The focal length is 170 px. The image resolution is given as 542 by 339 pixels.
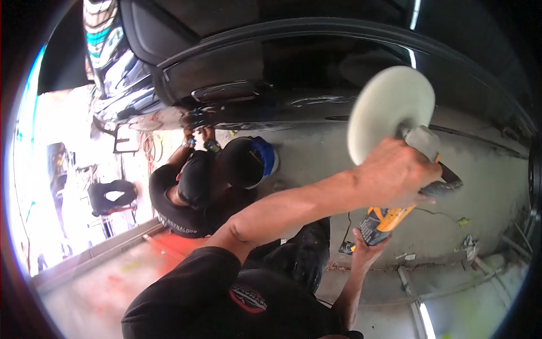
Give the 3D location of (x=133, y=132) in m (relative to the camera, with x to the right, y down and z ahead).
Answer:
(-2.223, -0.653, 1.824)

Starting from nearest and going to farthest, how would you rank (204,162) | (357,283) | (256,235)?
(256,235) < (357,283) < (204,162)

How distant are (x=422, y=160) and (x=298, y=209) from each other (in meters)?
0.17

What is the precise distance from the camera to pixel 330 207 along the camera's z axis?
0.21 meters

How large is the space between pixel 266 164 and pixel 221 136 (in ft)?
1.98

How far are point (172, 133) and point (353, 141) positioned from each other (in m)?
2.02

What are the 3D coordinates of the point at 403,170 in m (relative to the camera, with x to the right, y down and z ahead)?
(0.133, -0.006, 0.158)

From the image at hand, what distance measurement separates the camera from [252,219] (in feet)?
0.86

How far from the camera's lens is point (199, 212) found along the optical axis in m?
0.69

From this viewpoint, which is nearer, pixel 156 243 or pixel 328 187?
pixel 328 187

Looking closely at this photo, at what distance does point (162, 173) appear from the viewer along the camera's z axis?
685 millimetres

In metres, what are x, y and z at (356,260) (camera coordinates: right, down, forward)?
(0.186, 0.212, 0.371)

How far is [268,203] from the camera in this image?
266 mm

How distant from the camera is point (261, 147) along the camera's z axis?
935mm

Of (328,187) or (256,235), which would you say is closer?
(328,187)

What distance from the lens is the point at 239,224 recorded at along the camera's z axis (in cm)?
26.7

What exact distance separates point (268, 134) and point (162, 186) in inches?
32.32

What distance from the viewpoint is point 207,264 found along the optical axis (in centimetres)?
19.9

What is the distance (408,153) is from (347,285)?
1.250 feet

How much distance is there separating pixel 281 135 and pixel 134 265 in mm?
1667

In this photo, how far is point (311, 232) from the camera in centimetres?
79.3

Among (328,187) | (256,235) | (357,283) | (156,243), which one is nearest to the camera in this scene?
(328,187)

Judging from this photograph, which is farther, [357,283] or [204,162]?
[204,162]
